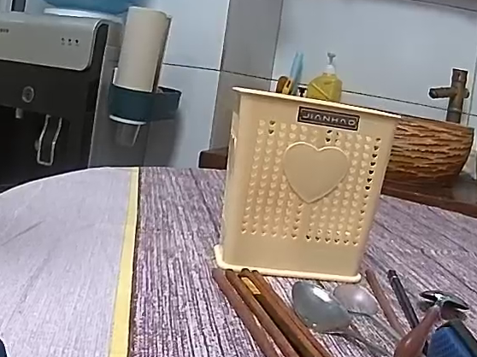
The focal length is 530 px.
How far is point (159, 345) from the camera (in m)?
0.30
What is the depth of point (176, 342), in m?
0.31
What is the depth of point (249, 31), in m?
1.30
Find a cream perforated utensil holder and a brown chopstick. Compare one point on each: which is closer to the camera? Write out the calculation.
Cream perforated utensil holder: pixel (309, 163), depth ≈ 42.9 cm
Brown chopstick: pixel (232, 294), depth ≈ 38.9 cm
Depths: 38.9 < 42.9
Closer: brown chopstick
